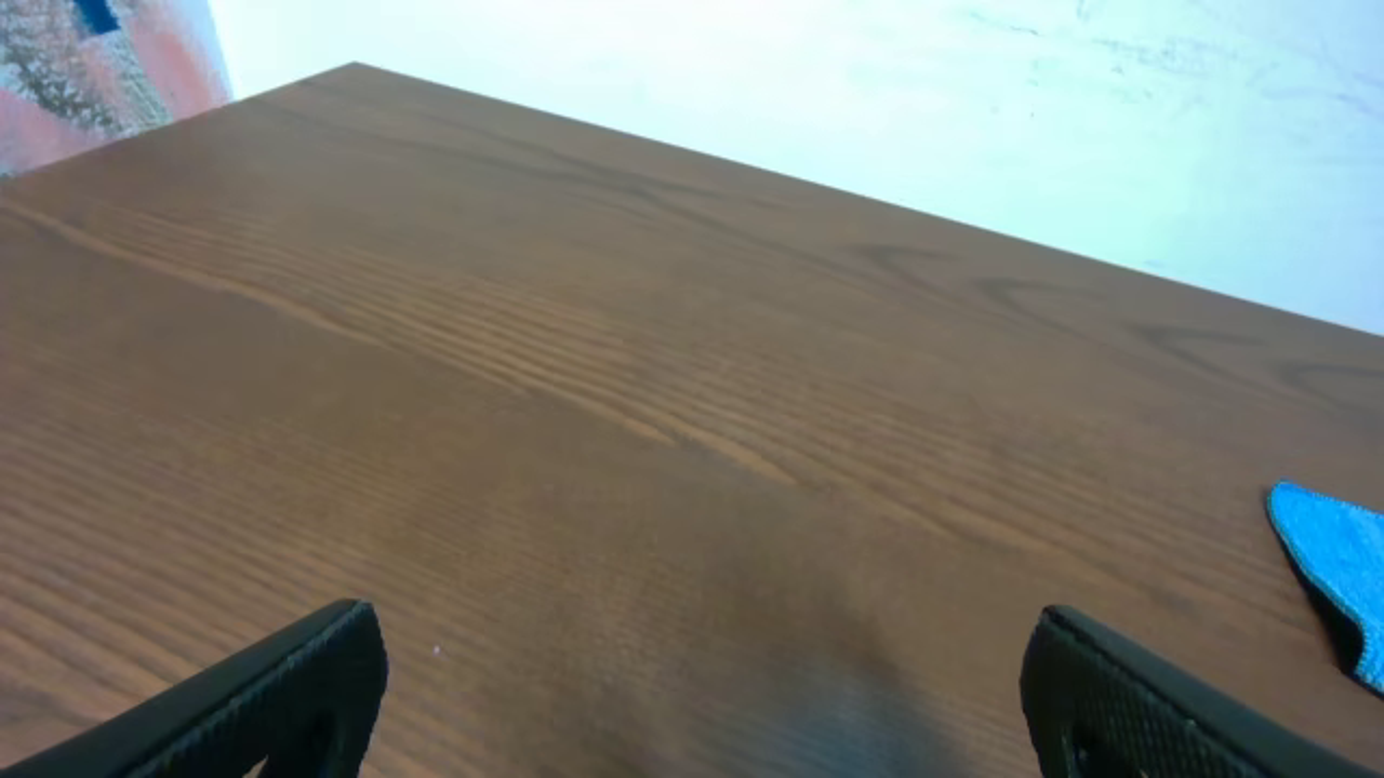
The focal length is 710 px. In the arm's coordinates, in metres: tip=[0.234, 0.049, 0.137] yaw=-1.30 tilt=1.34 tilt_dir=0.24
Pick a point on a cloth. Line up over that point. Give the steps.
Cloth: at (1328, 528)
Going straight down, the gripper lands: below the image
Offset right in the image ≈ 0.342 m
Offset up in the image ≈ 0.175 m
Image right, in the arm's axes = (cos(yaw), sin(yaw)) = (cos(-1.30), sin(-1.30)) = (0.267, -0.964)
Image up, in the arm's axes = (-sin(yaw), cos(yaw)) = (0.964, 0.267)
Move = offset right × image right + offset up × image up = 0.342 × (0.267, -0.964) + 0.175 × (0.964, 0.267) = (0.260, -0.283) m
Goal = tip + move = (0.234, 0.049) + (0.260, -0.283) = (0.494, -0.234) m
Length of the move = √(0.260² + (-0.283)²) = 0.384 m
Lined up before moving (within 0.02 m)? 0.384 ≥ 0.02, so no
